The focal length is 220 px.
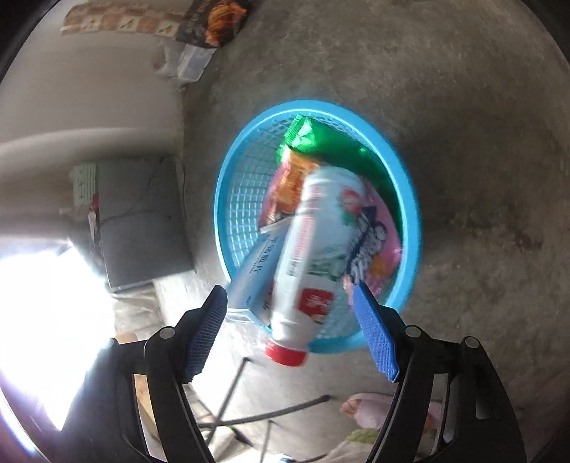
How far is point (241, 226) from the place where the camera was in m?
0.308

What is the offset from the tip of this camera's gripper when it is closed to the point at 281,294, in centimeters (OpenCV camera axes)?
(-0.9, 1.8, 5.6)

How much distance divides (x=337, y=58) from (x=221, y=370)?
4.269ft

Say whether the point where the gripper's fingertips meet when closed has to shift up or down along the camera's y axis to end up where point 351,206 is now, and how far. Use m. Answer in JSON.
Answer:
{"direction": "up", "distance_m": 0.060}

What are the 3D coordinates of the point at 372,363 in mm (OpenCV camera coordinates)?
(167, 270, 366)

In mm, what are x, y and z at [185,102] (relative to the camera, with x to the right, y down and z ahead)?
(-518, -640, 834)

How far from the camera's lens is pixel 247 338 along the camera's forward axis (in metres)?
0.664

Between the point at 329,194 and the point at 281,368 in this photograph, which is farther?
the point at 281,368

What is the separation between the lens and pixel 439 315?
0.277 metres

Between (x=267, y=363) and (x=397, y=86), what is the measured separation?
2.613 ft

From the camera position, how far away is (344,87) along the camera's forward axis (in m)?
0.340

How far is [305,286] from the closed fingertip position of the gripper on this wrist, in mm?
52

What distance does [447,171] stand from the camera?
0.250m

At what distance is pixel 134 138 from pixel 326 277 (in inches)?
41.49

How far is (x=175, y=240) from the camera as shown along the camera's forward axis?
34.01 inches

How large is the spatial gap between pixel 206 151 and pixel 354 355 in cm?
76.4

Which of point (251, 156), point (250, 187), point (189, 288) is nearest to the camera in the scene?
point (251, 156)

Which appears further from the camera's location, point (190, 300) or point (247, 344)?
point (190, 300)

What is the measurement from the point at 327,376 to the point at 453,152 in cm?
54.2

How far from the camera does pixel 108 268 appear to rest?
0.621m

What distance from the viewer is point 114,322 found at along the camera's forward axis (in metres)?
1.455

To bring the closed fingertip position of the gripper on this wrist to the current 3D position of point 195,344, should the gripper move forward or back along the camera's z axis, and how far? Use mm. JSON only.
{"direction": "back", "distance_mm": 59}

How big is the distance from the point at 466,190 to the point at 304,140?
243 millimetres

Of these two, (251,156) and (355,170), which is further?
(251,156)

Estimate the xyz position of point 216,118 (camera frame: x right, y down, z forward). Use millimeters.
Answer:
(-258, -391, 643)

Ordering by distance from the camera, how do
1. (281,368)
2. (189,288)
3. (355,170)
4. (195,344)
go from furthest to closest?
(189,288) > (281,368) > (355,170) > (195,344)

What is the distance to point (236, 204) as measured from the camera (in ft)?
0.972
